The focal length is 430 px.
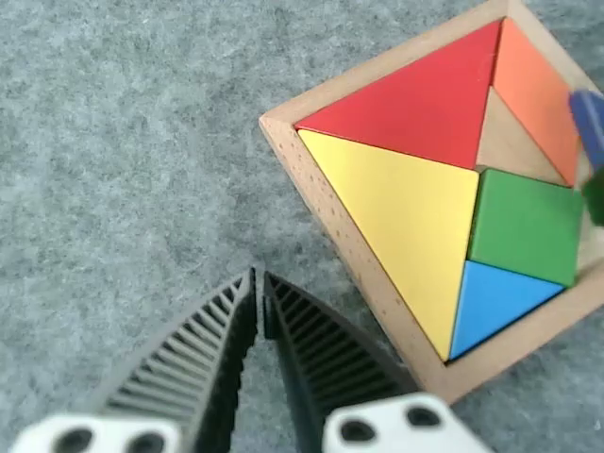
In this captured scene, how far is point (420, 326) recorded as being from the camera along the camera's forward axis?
0.467ft

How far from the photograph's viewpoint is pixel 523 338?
14.2 centimetres

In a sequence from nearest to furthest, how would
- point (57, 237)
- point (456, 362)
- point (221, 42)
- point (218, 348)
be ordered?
point (218, 348)
point (456, 362)
point (57, 237)
point (221, 42)

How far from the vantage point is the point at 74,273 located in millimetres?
157

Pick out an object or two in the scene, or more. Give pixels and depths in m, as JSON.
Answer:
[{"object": "yellow triangle", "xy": [406, 209], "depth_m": 0.153}, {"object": "green square", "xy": [524, 227], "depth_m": 0.150}, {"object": "light blue triangle", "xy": [491, 297], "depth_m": 0.144}, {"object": "red triangle", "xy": [425, 94], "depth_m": 0.165}]

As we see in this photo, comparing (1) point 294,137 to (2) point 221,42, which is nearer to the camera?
(1) point 294,137

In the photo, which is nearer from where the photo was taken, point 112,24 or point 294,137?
point 294,137

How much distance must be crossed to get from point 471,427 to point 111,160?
16.3 cm

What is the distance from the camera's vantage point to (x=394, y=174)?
15.6 cm

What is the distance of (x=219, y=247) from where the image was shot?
0.520 feet

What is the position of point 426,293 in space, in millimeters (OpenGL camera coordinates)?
(43, -23, -145)

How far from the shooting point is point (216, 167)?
0.548 feet

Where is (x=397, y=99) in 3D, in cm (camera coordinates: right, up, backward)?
(3.7, 4.9, -16.5)

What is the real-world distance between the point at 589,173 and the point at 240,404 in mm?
150

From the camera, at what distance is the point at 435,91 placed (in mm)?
166

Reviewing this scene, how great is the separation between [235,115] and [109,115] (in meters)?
0.051

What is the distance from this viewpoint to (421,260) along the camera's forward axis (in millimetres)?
148

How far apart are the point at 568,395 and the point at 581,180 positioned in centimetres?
7.6
